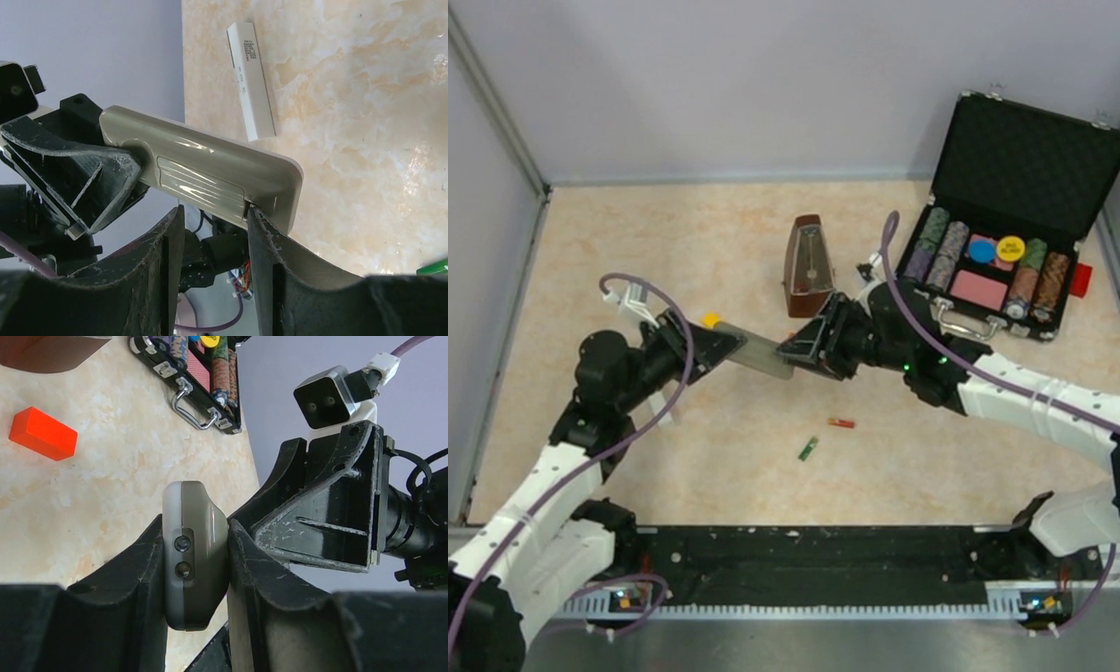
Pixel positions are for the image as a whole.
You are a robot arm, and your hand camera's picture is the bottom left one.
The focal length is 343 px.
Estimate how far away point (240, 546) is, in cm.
10.6
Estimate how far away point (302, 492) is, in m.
0.214
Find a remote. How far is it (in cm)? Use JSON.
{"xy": [195, 569], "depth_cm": 10.5}
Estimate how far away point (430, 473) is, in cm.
26.9
